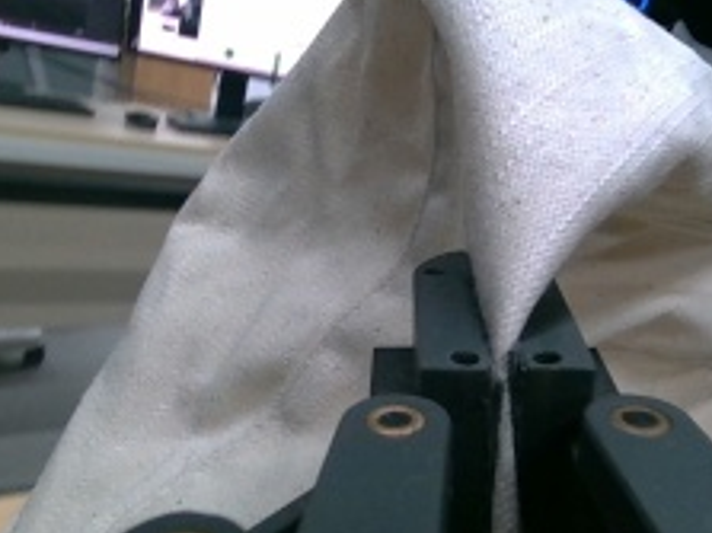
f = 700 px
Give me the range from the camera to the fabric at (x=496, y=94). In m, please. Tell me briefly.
Estimated at 0.099 meters.
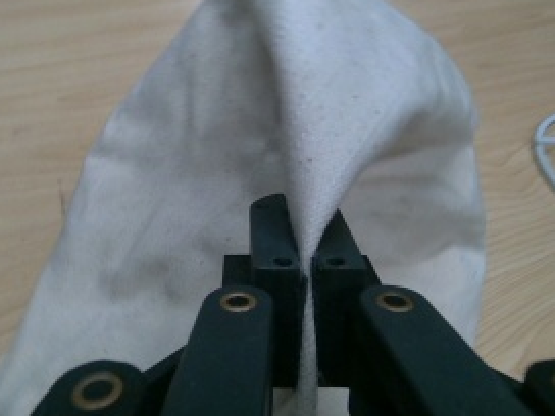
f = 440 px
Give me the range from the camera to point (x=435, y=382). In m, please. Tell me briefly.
Estimated at 0.056 meters.
